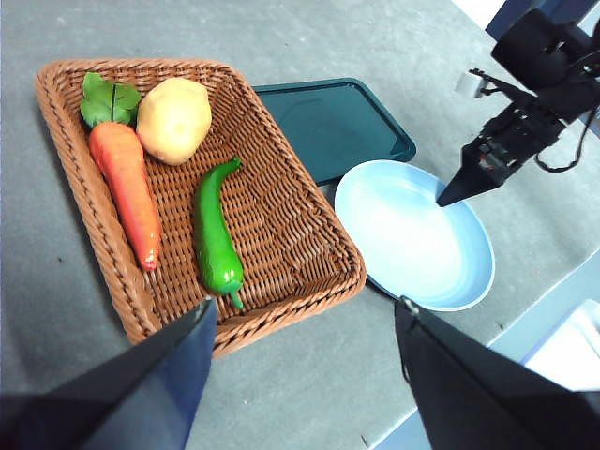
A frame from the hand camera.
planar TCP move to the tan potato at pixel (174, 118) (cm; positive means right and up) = (-11, 3)
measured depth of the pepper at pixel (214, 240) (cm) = 34
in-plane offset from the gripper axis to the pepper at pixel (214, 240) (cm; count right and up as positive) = (-7, -6)
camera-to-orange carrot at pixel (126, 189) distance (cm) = 34
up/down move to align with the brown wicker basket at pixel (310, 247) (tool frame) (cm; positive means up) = -8
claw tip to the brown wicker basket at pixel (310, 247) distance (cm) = 26
